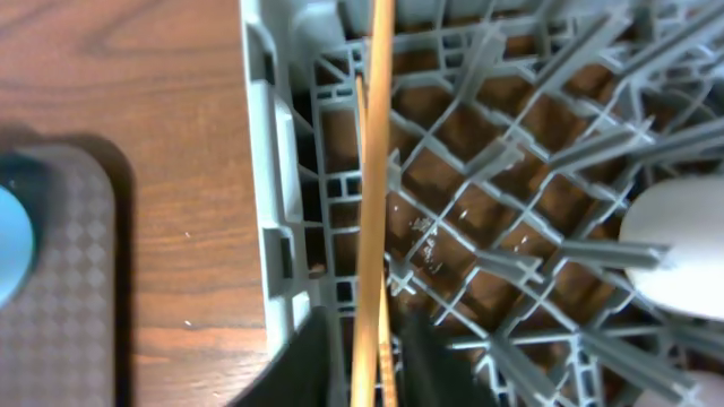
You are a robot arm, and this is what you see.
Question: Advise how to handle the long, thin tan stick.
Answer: Grip it gently and avoid bending it

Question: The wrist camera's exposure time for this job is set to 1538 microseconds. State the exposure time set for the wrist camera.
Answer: The wrist camera's exposure time is set to 1538 microseconds.

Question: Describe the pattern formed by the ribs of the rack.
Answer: A diamond-shaped lattice

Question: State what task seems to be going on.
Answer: The gripper seems to be placing a thin stick into a dish rack or taking it out.

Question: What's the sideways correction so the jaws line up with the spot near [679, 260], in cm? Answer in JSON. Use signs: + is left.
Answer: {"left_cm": -14.8}

